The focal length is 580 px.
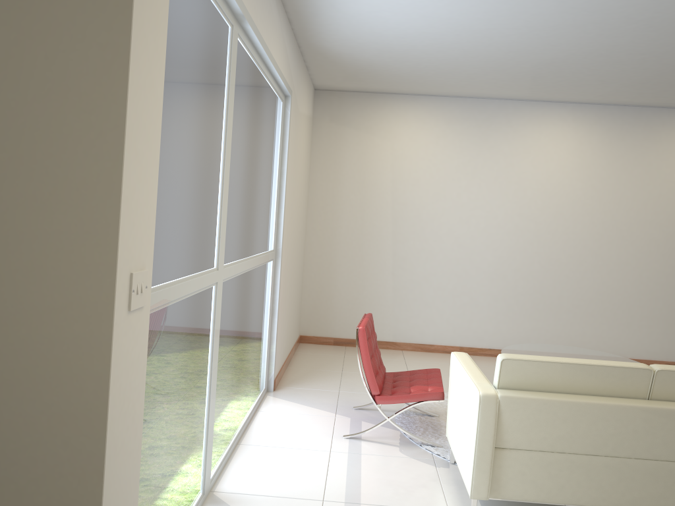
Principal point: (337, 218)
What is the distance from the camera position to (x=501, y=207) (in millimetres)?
7218

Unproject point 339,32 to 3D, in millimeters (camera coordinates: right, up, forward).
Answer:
(20, 1613, 5058)

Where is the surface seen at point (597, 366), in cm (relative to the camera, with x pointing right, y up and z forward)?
(133, -76, 299)

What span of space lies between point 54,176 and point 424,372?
381cm

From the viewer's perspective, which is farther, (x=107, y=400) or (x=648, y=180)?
(x=648, y=180)

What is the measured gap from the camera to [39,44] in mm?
1513

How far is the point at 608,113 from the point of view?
7.16 meters

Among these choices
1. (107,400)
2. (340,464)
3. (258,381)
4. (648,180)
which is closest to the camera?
(107,400)

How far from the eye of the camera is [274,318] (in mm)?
5214

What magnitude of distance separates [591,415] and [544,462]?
348 mm

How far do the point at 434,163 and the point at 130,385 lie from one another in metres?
6.00

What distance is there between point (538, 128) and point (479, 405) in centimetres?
502

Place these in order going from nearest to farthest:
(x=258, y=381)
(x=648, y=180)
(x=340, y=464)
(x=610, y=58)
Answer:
1. (x=340, y=464)
2. (x=258, y=381)
3. (x=610, y=58)
4. (x=648, y=180)

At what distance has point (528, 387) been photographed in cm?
305

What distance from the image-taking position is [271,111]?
181 inches

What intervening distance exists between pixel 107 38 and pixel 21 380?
0.91m

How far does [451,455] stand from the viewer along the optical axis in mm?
3881

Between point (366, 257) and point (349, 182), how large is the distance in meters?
0.95

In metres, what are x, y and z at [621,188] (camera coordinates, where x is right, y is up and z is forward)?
(3.48, 0.37, 7.15)

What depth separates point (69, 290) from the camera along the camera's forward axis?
151 centimetres

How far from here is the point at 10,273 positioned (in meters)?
1.51

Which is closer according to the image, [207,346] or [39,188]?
[39,188]

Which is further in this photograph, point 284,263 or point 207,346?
point 284,263
